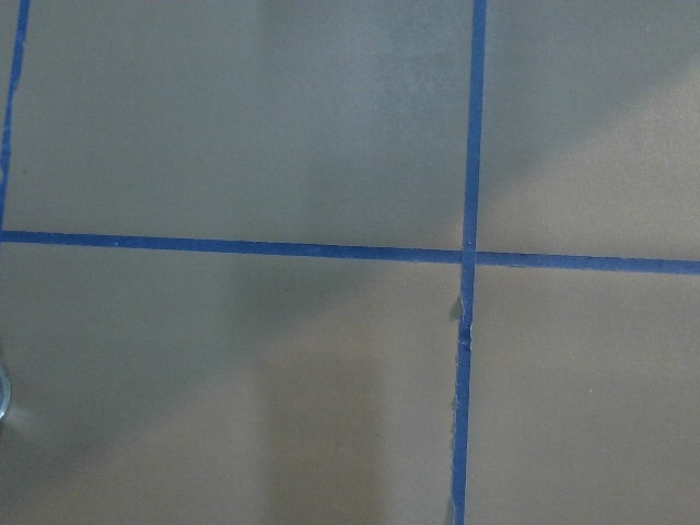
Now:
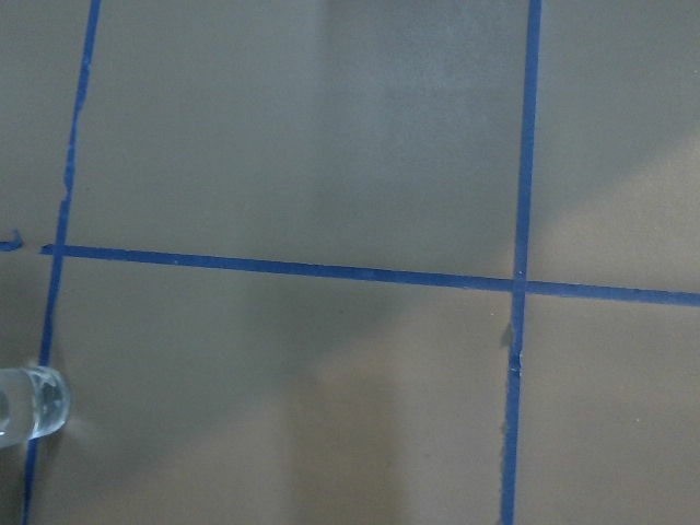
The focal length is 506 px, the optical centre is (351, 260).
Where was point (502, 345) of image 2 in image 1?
[452, 318]
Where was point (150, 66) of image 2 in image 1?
[85, 41]
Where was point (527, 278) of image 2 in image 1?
[477, 249]
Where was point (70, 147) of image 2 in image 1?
[5, 127]
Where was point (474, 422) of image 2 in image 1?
[425, 399]
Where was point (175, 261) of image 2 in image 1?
[116, 243]
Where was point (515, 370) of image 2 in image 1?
[465, 343]
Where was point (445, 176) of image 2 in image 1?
[391, 146]
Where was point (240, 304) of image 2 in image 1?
[183, 285]
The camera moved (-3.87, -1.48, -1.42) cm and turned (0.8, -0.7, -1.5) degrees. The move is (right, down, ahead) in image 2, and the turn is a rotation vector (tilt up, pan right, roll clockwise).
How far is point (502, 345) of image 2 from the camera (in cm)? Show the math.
In image 1: (452, 318)
Lens distortion: small
Corrected for the turn = (452, 318) rotated by (-0.8, 0.7, 1.5) degrees = (457, 328)
Parallax in x = 457 - 502 = -45 px
Pixels from centre = 457 - 351 = 106 px
Depth = (focal length * move right - pixels from centre * move ahead) / parallax = (506 * (-3.87) - 106 * (-1.42)) / (-45) = (-1958.22 - (-150.52)) / (-45) = -1807.7 / (-45) = 40.2 cm
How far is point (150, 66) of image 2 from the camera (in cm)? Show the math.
In image 1: (85, 41)
Lens distortion: small
Corrected for the turn = (85, 41) rotated by (-0.8, 0.7, 1.5) degrees = (100, 44)
Parallax in x = 100 - 150 = -50 px
Pixels from centre = 100 - 351 = -251 px
Depth = (focal length * move right - pixels from centre * move ahead) / parallax = (506 * (-3.87) - (-251) * (-1.42)) / (-50) = (-1958.22 - 356.42) / (-50) = -2314.64 / (-50) = 46.3 cm
